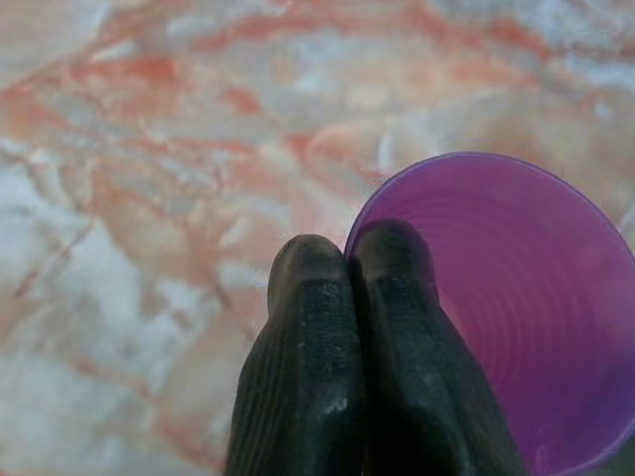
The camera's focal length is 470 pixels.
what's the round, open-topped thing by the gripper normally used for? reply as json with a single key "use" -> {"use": "holding drinks"}
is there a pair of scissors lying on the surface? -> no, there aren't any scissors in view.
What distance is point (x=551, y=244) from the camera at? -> 130 millimeters
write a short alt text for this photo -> a robot gripper's two dark fingers reach the rim of a purple cup on a marbled surface.
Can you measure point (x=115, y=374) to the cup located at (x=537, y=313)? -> 156 millimeters
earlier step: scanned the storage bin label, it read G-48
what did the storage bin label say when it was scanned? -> G-48
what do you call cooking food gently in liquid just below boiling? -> simmering
